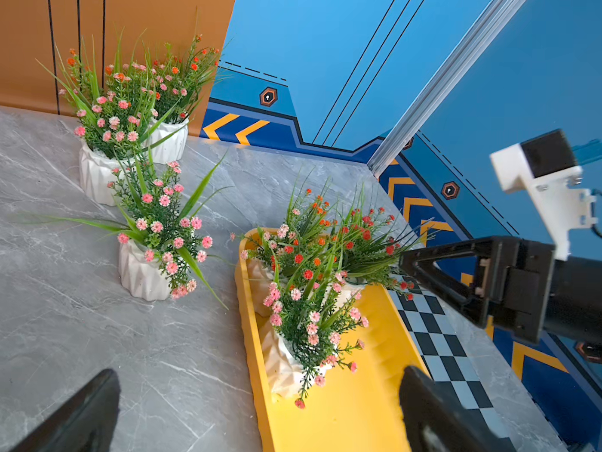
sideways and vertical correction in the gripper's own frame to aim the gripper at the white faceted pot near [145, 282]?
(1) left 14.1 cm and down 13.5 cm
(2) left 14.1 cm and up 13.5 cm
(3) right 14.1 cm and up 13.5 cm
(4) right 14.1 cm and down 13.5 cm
(1)
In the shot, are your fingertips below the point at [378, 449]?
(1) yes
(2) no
(2)
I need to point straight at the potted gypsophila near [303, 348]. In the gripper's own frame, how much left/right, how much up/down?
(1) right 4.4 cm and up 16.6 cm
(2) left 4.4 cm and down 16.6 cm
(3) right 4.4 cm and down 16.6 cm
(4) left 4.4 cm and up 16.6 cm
(3)
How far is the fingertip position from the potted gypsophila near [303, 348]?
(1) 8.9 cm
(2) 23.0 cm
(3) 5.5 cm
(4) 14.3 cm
(2)
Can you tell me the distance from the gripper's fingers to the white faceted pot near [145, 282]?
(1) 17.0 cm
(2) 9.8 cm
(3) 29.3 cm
(3)
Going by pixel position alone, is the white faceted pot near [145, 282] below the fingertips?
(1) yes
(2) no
(2)
